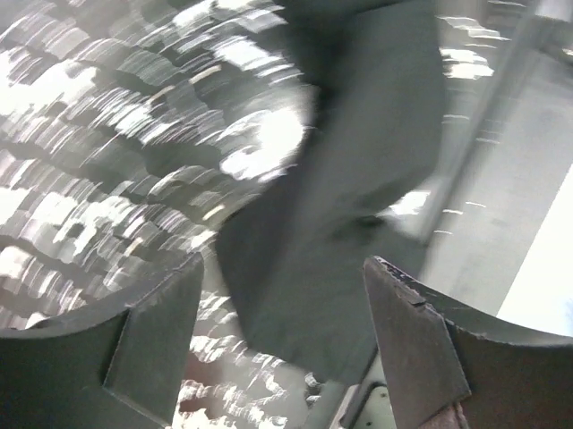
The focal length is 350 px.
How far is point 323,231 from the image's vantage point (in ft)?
1.236

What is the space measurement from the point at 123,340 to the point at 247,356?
34.1cm

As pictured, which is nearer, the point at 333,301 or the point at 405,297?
the point at 405,297

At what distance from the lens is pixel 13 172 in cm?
33.6

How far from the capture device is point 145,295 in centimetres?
9.4

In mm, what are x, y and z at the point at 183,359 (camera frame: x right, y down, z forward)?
(-36, 49, 119)

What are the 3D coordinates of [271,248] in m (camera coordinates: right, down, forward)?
(-0.017, 0.033, 0.374)

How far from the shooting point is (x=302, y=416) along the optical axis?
0.411 m

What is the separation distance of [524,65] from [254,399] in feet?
1.563

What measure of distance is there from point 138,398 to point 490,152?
0.412 meters

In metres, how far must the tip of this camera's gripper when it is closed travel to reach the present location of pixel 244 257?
0.229

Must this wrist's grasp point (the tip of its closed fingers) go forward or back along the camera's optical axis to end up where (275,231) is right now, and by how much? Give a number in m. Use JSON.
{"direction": "forward", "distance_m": 0.222}

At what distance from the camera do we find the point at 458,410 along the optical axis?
70 mm

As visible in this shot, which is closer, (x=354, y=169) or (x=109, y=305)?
(x=109, y=305)

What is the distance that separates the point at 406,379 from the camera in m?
0.097

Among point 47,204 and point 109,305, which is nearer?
point 109,305

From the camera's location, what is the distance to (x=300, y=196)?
0.368 metres

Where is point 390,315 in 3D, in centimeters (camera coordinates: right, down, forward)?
(3.3, 3.2, 11.2)

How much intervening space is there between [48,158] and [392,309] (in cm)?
36.0

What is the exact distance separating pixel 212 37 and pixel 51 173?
0.206 metres

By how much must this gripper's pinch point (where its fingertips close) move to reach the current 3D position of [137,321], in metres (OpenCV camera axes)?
(-0.034, 0.005, -0.066)

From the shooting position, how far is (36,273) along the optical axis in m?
0.353

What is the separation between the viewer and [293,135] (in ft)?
1.175

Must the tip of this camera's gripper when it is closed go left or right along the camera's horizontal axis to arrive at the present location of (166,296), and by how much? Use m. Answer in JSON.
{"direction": "left", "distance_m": 0.034}

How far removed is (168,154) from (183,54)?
0.097 meters
